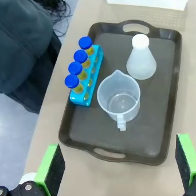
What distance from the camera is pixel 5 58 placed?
1.913 ft

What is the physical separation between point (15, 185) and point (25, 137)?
40.4 centimetres

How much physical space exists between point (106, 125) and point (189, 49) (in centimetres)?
33.4

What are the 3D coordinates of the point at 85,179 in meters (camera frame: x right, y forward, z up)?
(-0.033, 0.525, -0.215)

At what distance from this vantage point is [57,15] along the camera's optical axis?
6.194ft

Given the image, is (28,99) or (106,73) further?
(28,99)

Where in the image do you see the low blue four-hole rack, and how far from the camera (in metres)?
(89, 76), 0.548 metres

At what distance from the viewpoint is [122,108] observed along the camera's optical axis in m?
0.552

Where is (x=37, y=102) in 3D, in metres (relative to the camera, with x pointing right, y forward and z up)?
(-0.260, 0.871, -0.022)

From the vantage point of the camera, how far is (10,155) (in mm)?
1573

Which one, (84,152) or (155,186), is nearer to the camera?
(155,186)

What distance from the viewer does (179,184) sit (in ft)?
1.544

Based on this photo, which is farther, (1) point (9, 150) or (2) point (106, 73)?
(1) point (9, 150)

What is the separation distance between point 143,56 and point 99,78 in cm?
16.2

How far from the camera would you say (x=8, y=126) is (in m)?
1.662

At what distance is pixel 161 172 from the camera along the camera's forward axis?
0.490 m

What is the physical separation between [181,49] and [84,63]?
0.276m

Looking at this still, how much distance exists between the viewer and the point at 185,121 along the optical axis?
51.5 cm
